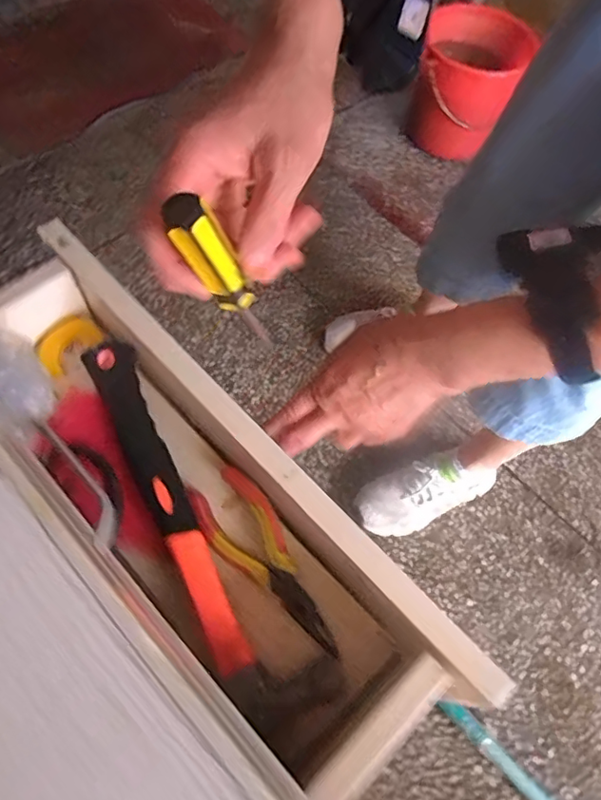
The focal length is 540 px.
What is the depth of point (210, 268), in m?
0.280
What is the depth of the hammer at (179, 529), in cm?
42.4
